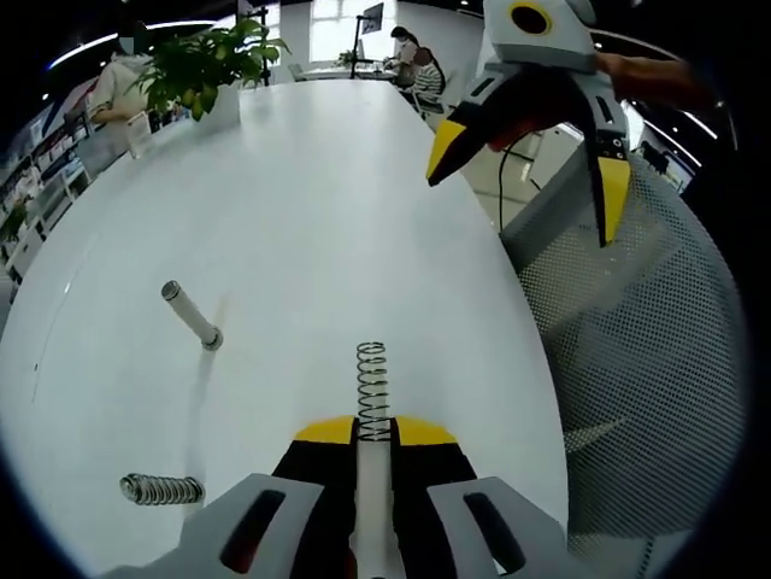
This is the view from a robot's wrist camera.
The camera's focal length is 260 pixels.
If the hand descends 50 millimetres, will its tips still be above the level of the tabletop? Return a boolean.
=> False.
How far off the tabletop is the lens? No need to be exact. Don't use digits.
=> One hundred forty-five millimetres.
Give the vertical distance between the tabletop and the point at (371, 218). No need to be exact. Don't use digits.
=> Zero millimetres.
